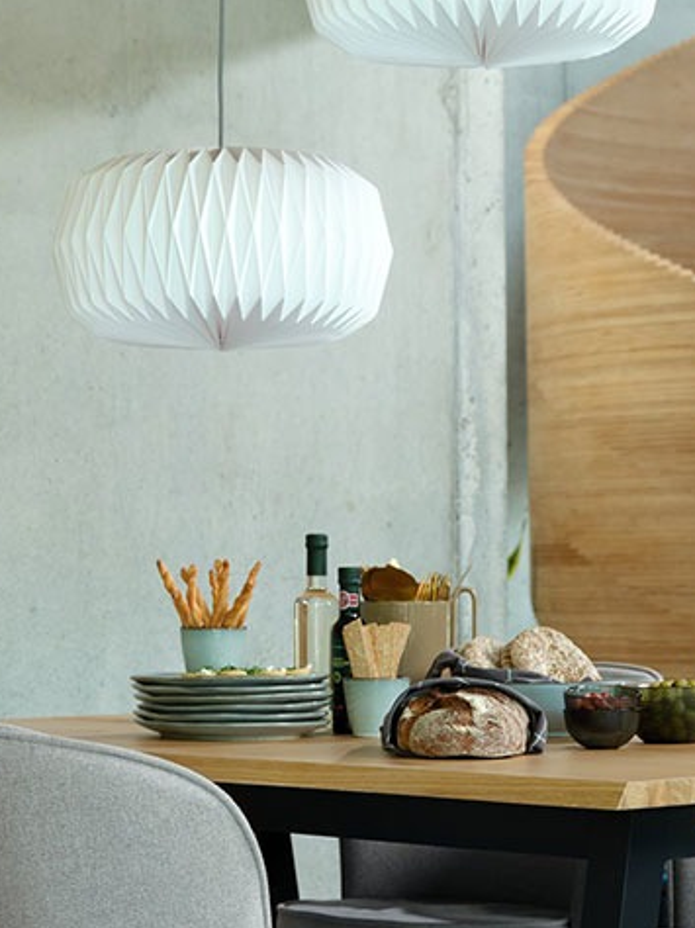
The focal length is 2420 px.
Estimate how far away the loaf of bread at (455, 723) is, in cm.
298.4
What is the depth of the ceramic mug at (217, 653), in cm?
362.1
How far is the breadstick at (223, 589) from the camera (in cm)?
366.2
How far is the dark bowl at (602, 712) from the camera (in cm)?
308.8
